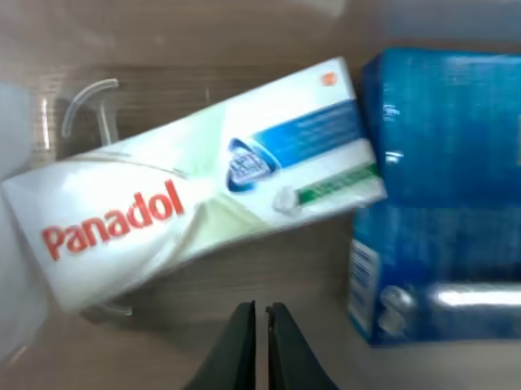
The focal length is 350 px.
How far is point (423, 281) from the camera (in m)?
0.131
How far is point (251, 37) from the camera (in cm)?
15.1
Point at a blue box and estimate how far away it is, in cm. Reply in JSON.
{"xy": [471, 195], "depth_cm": 12.9}
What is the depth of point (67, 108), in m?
0.146
